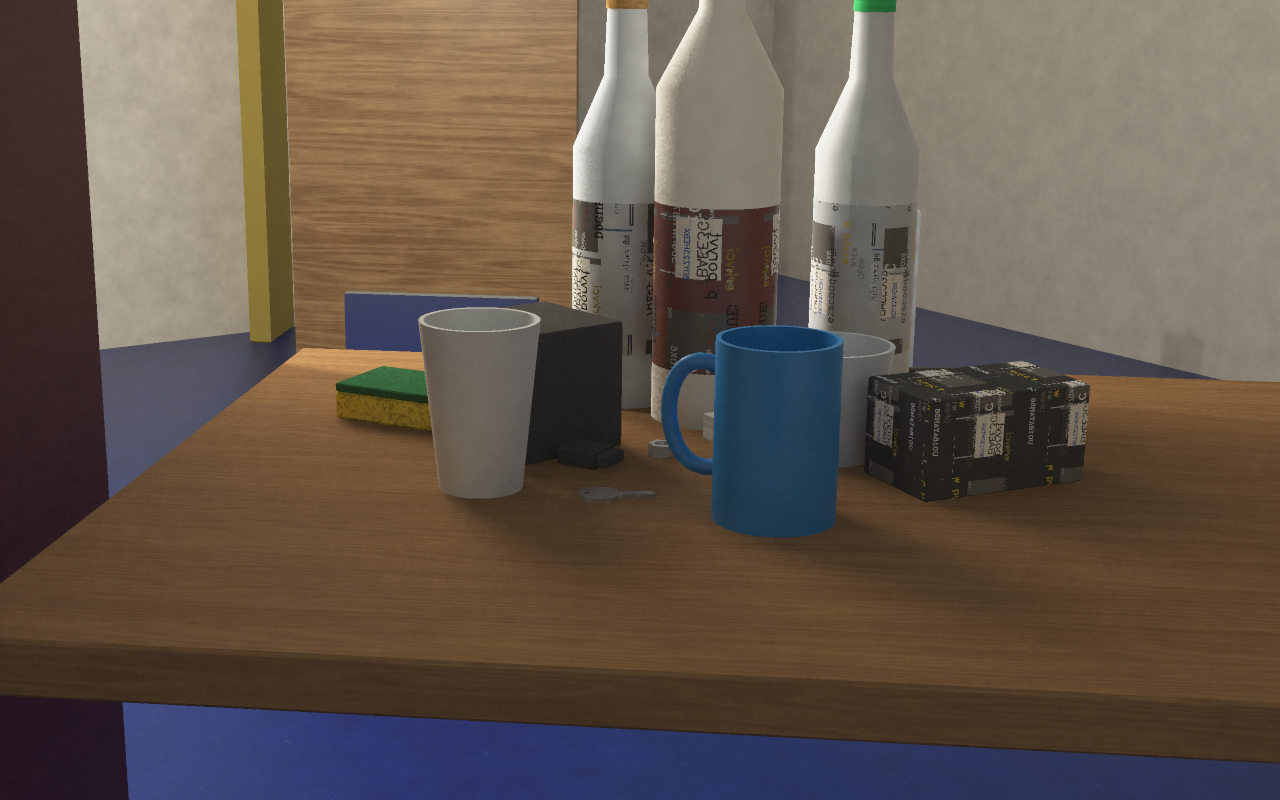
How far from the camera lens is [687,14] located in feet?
16.50

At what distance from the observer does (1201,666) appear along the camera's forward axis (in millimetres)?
815

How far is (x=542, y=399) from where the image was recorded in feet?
3.66

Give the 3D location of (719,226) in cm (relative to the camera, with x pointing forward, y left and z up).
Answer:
(117.1, -5.4, 11.7)

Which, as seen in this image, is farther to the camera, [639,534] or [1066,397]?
[1066,397]

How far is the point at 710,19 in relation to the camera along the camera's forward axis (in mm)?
1163

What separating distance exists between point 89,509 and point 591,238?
52.7 cm

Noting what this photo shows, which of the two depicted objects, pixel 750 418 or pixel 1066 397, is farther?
pixel 1066 397

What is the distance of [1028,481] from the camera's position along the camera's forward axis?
1.08 m

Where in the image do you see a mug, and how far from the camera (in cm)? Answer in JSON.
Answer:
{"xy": [768, 428], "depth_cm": 97.2}

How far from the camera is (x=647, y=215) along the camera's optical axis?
123.1 cm

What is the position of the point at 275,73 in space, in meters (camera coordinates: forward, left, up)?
(4.269, 0.899, 0.805)

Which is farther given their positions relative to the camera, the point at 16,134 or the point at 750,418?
the point at 16,134

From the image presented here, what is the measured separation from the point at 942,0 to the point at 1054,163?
0.58 metres

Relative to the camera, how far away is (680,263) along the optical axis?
118.6 cm

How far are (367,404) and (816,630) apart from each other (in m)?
0.47

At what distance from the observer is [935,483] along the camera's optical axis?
1054 millimetres

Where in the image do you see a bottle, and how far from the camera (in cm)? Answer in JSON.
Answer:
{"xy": [867, 197], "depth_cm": 123.2}

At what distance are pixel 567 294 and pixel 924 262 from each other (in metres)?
1.49
